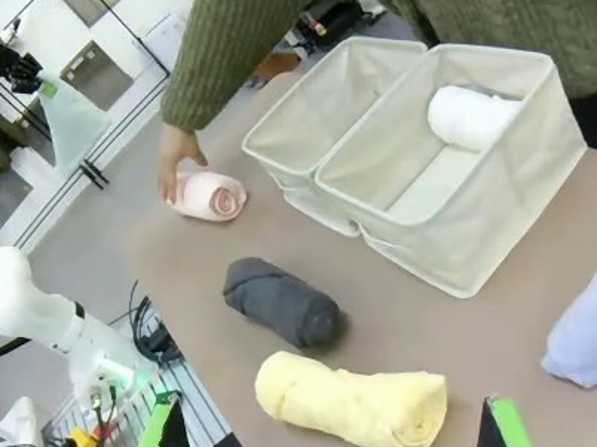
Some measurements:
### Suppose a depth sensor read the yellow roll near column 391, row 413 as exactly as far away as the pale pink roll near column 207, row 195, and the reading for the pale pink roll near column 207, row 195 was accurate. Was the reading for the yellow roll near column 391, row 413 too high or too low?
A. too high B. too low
A

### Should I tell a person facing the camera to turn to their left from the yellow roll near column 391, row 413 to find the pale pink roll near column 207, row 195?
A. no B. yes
A

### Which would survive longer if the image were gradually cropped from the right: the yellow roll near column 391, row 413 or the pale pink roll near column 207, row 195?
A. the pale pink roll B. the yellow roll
A

